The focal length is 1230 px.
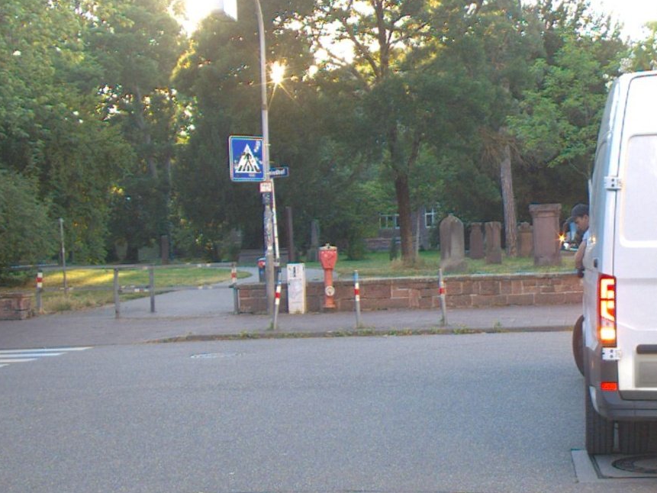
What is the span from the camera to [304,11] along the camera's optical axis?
40171mm

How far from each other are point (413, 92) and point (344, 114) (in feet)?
11.5

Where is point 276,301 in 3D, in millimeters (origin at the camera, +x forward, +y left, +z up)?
(21582, 880, -900)

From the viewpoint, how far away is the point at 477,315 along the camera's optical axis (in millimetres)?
22489

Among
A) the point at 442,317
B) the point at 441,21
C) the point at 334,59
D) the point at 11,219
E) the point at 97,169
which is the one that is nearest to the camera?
the point at 442,317

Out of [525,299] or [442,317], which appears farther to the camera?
[525,299]

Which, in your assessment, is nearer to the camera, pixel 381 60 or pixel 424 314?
pixel 424 314

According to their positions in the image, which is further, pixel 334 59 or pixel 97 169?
pixel 334 59

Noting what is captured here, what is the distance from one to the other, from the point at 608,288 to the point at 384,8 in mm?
42683

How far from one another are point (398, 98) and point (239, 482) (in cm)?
3142

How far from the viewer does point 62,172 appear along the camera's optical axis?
36.8m

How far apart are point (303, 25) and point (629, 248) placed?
3357 centimetres

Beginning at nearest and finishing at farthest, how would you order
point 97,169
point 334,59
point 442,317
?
point 442,317
point 97,169
point 334,59

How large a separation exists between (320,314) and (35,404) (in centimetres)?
1082

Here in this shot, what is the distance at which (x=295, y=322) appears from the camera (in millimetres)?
22937

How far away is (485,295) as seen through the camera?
24.1 metres

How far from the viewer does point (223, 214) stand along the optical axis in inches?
2706

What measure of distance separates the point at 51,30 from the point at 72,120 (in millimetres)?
8336

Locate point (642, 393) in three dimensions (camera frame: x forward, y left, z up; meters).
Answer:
(7.60, -1.97, -0.89)

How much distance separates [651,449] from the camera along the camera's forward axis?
338 inches

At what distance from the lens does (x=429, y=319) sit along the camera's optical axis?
73.3 ft

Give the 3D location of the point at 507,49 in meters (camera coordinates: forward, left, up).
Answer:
(46.08, -6.75, 7.08)

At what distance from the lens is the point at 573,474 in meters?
7.98
